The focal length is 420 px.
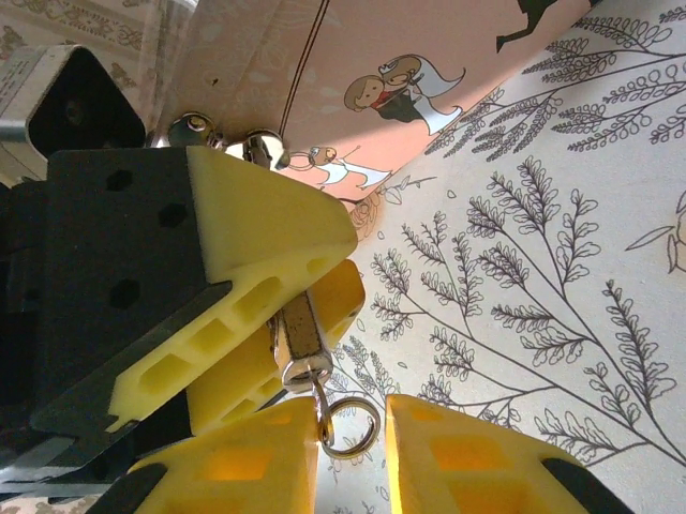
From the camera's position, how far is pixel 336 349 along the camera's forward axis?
0.182m

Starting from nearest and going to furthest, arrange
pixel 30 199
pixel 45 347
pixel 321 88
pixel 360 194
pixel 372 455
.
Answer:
pixel 45 347 → pixel 30 199 → pixel 321 88 → pixel 372 455 → pixel 360 194

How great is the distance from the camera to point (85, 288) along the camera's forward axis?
76 millimetres

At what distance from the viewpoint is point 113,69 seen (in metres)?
0.661

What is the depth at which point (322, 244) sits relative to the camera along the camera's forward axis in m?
0.091

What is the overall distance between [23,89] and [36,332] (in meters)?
0.082

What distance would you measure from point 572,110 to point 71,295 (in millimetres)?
120

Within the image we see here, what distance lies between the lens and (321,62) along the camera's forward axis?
0.351ft

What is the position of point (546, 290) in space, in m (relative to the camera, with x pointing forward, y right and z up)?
(0.105, 0.050, -0.009)

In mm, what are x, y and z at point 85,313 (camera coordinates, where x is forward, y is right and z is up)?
(73, -46, -10)

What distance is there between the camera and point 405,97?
0.124 m

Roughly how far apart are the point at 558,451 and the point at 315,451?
0.154 feet

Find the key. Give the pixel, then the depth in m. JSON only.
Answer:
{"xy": [302, 341], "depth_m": 0.092}

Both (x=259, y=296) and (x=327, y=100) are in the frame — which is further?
(x=327, y=100)

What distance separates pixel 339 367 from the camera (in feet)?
0.585

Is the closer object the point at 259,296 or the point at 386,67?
the point at 259,296

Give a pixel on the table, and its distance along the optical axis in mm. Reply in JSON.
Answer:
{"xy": [536, 268], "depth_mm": 108}

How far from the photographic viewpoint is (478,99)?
13.1 cm

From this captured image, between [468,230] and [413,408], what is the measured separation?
0.065 metres
